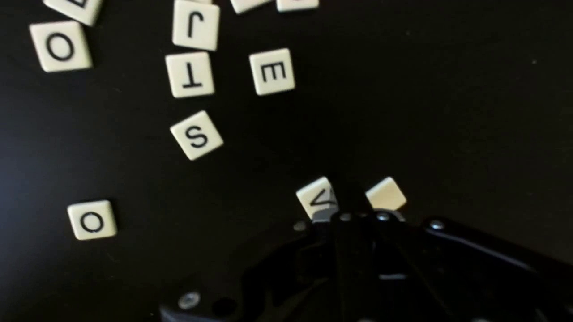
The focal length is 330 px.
> What depth would a depth sensor at the camera report for the surface at (x=23, y=180)?
15.7 cm
> How much more remote from the camera is the surface at (x=487, y=21) than the surface at (x=401, y=279)?
7.1 cm
> Need the farther of the surface at (x=418, y=271) and the surface at (x=247, y=208) from the camera.
The surface at (x=247, y=208)
> If I'm looking through this camera, how far away is the blank-faced tile seen at (x=386, y=194)?
18.9 cm
> What is the depth value of the surface at (x=56, y=291)?
17.8 cm
> what is distance of the surface at (x=175, y=95) to the camera
15.5 cm
> Please compute the straight-line distance between the surface at (x=401, y=279) and the surface at (x=56, y=291).
18.2 cm
